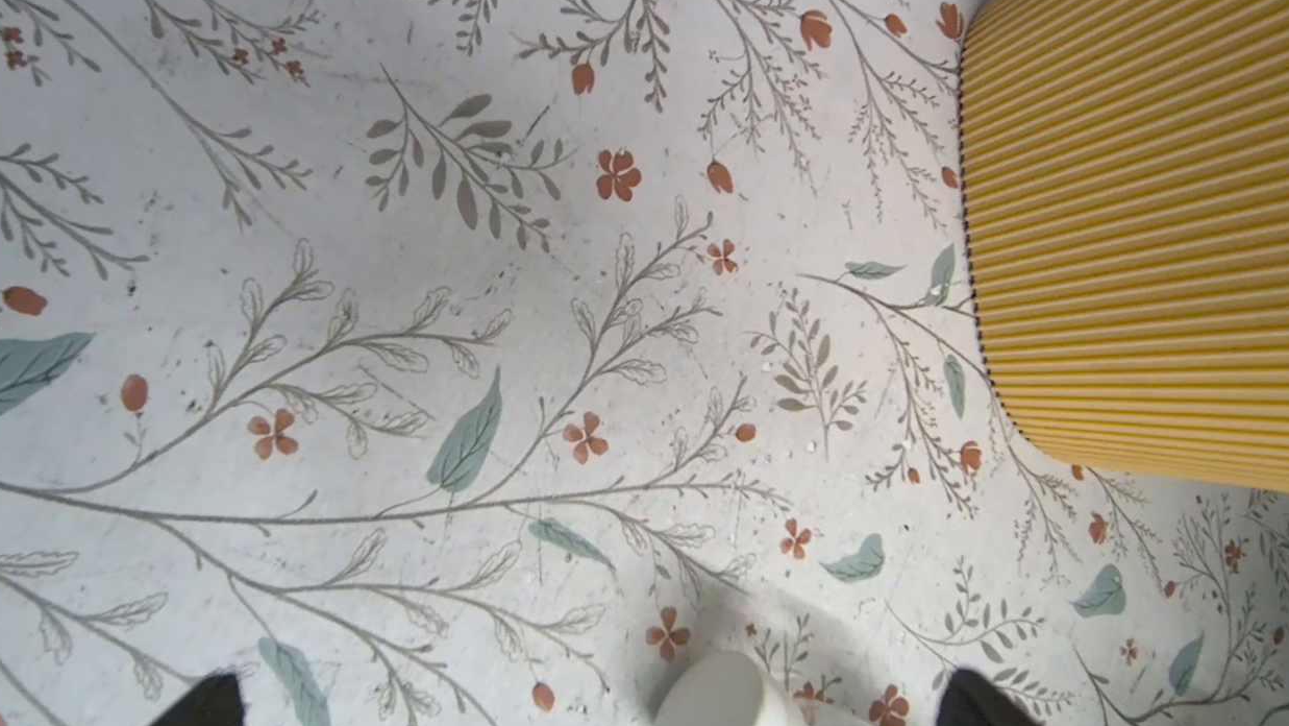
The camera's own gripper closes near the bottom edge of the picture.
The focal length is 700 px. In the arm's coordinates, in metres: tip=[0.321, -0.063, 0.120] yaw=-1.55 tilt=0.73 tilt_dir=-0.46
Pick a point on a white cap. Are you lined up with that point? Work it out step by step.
White cap: pixel (727, 723)
Where the gripper would land if lowered straight down: (430, 580)
Offset right in the picture ≈ 0.073 m
Offset up in the picture ≈ -0.034 m
Picture right, in the arm's axes = (cos(yaw), sin(yaw)) = (cos(-1.55), sin(-1.55)) = (0.021, -1.000)
Picture up, in the arm's axes = (-sin(yaw), cos(yaw)) = (1.000, 0.021)
Move = offset right × picture right + offset up × picture up = 0.073 × (0.021, -1.000) + (-0.034) × (1.000, 0.021) = (-0.032, -0.074) m
Target = tip + move = (0.321, -0.063) + (-0.032, -0.074) = (0.289, -0.137) m
Length of the move = √((-0.032)² + (-0.074)²) = 0.081 m
Lined up (within 0.02 m)? 0.081 ≥ 0.02, so no
